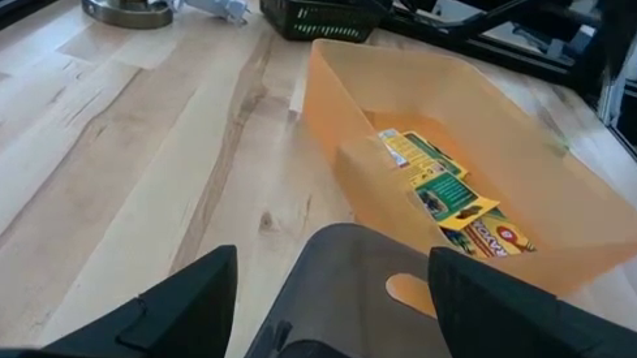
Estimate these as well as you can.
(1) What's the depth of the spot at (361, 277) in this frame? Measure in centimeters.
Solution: 20.0
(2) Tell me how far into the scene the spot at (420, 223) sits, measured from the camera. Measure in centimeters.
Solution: 24.5
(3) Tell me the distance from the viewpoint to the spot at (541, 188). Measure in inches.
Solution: 14.6
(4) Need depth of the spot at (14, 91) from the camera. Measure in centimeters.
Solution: 31.2
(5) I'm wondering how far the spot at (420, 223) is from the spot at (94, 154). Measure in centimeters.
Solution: 22.5
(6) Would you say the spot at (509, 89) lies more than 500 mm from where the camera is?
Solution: Yes.
